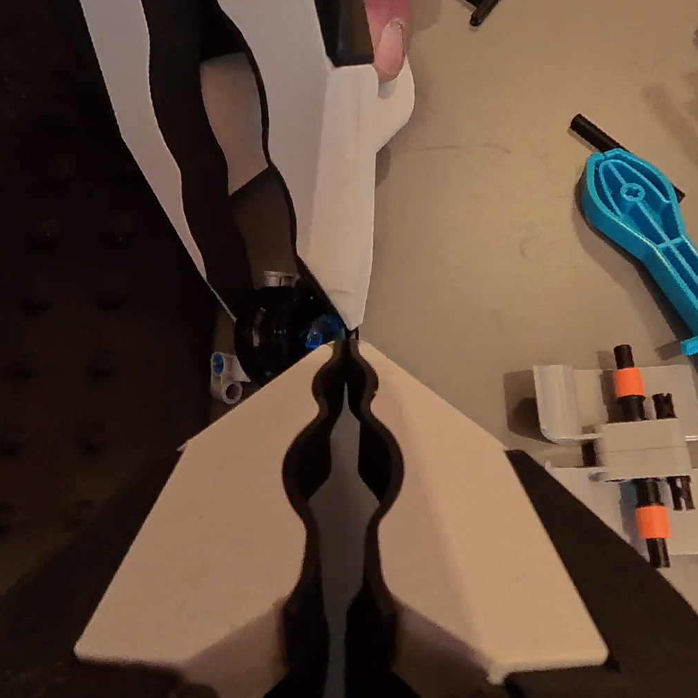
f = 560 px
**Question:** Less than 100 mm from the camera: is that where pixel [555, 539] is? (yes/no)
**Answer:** Yes.

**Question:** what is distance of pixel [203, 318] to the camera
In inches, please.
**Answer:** 6.8 in.

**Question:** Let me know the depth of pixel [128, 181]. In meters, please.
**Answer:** 0.184 m.

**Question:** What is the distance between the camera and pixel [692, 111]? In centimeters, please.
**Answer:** 21.2 cm.

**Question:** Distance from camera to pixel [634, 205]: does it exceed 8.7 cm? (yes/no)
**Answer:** Yes.

